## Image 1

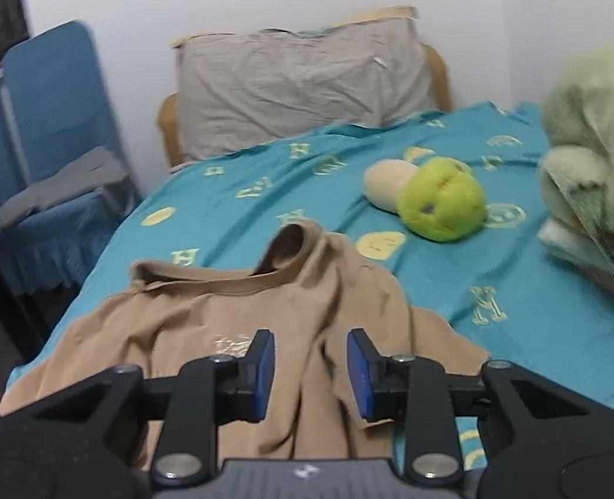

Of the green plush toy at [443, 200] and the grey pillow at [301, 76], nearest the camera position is the green plush toy.
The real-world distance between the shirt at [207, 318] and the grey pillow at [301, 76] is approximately 78.3 cm.
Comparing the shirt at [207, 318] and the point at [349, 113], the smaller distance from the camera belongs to the shirt at [207, 318].
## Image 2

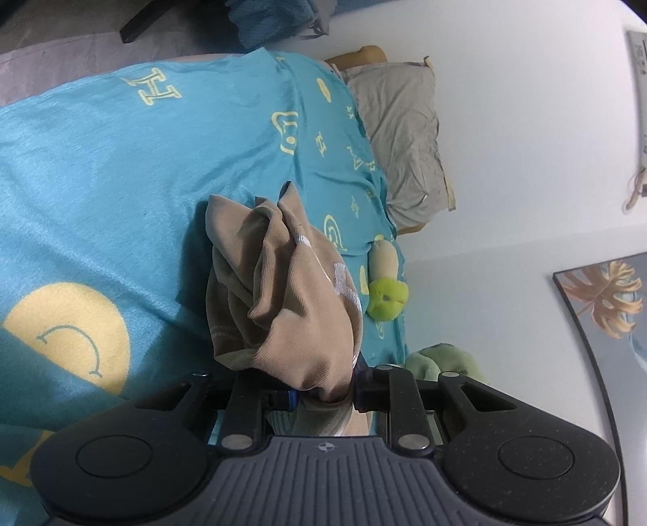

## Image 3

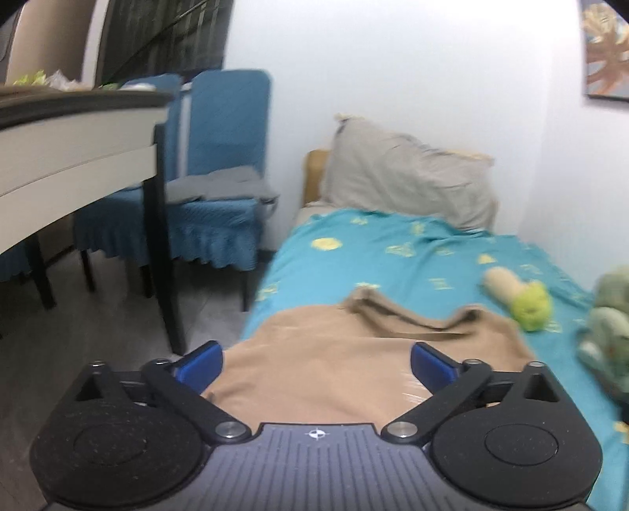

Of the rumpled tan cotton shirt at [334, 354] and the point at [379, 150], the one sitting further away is the point at [379, 150].
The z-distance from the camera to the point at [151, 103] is 45.2 cm.
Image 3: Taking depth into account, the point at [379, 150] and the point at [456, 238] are 41.0 cm apart.
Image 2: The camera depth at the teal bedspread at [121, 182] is 14.0 cm.
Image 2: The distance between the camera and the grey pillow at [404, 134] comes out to 96.5 cm.
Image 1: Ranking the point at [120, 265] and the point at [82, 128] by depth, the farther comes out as the point at [82, 128].
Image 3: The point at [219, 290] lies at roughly 118.9 cm from the camera.
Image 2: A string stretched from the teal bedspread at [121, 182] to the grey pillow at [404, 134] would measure 103.1 cm.
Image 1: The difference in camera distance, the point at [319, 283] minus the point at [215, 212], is -28.7 cm.
